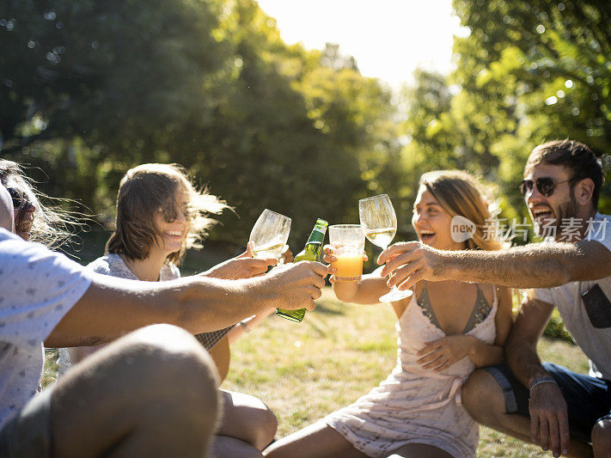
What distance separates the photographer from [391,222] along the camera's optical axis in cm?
312

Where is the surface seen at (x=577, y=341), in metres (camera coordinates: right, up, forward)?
(1.99, -0.83, 3.64)

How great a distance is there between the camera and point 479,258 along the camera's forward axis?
9.44 ft

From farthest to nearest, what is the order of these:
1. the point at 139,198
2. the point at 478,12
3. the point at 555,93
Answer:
the point at 478,12, the point at 555,93, the point at 139,198

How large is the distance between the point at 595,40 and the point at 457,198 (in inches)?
431

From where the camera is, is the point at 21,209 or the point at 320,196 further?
the point at 320,196

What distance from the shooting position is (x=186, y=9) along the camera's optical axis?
1530cm

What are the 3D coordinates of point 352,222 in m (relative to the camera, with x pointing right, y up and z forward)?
(1.83, 0.27, 19.10)

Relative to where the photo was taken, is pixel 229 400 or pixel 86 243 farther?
pixel 86 243

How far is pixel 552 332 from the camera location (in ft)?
27.6

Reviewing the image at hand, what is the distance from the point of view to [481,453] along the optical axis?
4.08 meters

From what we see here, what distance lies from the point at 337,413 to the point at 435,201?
5.44 ft

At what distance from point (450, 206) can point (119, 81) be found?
12.8 meters

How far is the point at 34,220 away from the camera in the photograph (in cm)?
294

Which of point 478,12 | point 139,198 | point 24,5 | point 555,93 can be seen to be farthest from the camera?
point 478,12

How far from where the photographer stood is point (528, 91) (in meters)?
11.4

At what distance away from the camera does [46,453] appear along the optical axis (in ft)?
4.78

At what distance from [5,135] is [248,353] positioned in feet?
41.2

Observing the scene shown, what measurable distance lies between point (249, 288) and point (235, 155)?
52.0 ft

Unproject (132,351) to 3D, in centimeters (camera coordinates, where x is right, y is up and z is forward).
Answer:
(-54, -38, 153)

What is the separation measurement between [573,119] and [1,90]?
14.6 metres

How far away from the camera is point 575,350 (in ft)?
25.3
